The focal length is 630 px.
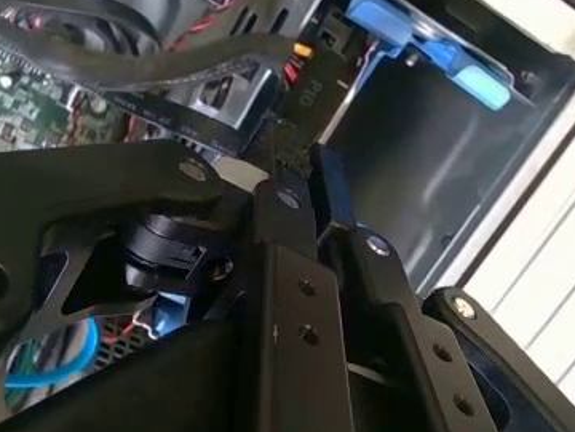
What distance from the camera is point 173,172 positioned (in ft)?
0.367

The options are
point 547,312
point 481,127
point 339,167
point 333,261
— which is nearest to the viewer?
point 333,261

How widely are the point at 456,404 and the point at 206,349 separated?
3.4cm

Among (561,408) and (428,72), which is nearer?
(561,408)

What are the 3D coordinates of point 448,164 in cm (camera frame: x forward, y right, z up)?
(21.0, 5.3, 1.7)

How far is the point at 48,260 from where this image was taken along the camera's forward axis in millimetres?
92

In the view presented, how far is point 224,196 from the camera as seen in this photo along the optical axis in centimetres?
11.7

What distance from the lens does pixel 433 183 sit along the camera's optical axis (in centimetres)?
21.2

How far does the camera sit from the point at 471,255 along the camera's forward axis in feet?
0.584

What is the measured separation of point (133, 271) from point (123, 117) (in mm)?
197

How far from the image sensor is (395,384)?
0.302 ft

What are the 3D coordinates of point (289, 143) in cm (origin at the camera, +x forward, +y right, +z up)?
(15.0, 0.1, 1.7)

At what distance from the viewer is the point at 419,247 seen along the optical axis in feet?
0.665

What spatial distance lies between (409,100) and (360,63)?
0.281 feet

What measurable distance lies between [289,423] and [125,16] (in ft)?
0.800

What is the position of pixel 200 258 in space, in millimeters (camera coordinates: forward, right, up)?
(111, -15, -7)

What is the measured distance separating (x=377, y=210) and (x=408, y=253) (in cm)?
3.2

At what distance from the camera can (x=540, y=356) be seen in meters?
0.421

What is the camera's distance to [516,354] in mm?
113

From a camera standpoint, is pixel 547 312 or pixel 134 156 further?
pixel 547 312

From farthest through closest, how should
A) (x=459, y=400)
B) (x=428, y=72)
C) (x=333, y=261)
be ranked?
(x=428, y=72), (x=333, y=261), (x=459, y=400)

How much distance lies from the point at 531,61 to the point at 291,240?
0.095 meters

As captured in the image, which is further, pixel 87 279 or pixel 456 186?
pixel 456 186
